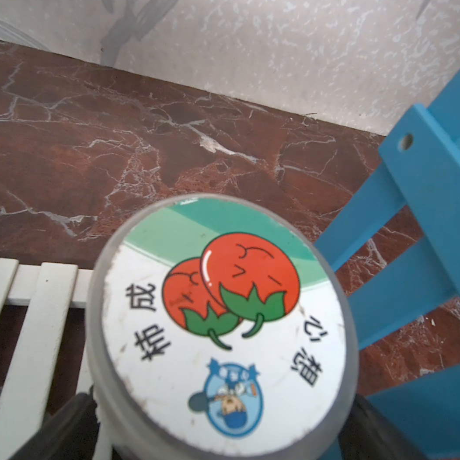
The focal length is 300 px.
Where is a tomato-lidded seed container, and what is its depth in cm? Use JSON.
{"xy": [221, 341], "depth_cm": 8.1}
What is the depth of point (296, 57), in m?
0.393
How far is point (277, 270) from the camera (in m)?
0.100
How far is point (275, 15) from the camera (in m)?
0.355
